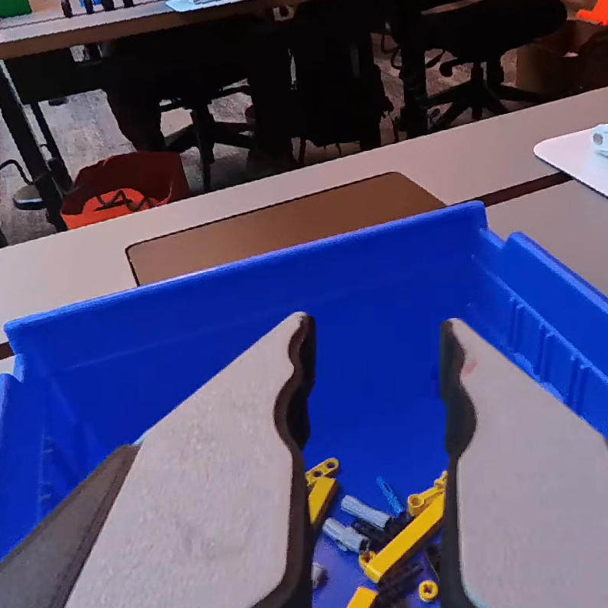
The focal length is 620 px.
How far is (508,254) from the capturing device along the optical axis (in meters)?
0.268

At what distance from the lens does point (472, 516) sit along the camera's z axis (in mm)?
77

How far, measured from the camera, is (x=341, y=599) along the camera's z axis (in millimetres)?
241

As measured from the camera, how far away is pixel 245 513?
0.081 meters

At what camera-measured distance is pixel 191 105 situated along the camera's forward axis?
2359 mm

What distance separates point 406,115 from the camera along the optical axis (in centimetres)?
223.0

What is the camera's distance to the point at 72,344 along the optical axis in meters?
0.270

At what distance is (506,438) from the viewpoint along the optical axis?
0.296 ft
